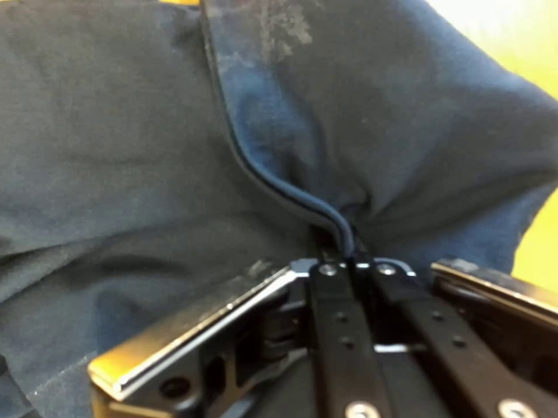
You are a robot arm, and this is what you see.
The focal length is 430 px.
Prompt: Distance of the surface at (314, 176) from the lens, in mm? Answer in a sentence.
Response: The depth is 163 millimeters.

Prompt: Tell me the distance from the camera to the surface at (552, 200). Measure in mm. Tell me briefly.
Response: Looks like 173 millimeters.

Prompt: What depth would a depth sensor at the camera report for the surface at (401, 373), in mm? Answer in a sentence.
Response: It's about 89 millimeters away.

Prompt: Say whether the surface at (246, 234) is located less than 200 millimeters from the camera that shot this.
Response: yes

